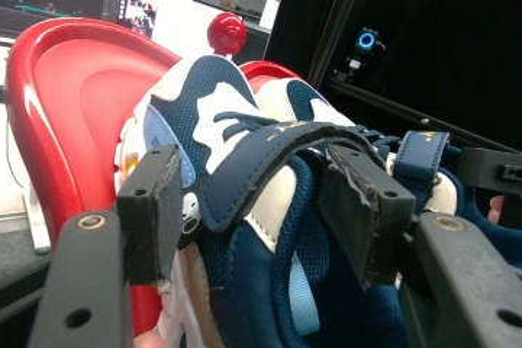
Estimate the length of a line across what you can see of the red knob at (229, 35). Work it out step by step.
True span ≈ 3.1 cm
Endpoints: (208, 28), (245, 40)
Span in pixels = √((245 − 208)² + (40 − 28)²) = 39 px
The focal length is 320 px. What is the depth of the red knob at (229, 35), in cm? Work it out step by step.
Depth = focal length × true span / span in pixels = 320 × 3.1 / 39 = 25.4 cm
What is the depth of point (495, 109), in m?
1.023
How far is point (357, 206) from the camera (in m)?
0.079
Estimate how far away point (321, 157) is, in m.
0.097
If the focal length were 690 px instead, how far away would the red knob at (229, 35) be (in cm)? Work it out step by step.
Depth = focal length × true span / span in pixels = 690 × 3.1 / 39 = 54.8 cm
